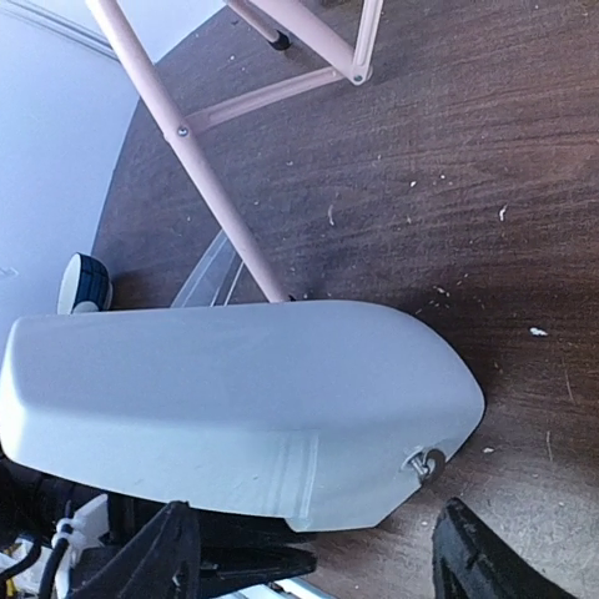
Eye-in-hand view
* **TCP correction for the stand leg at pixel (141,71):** left 0.083m, up 0.117m
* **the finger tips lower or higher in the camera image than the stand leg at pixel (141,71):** lower
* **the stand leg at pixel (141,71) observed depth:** 0.177m
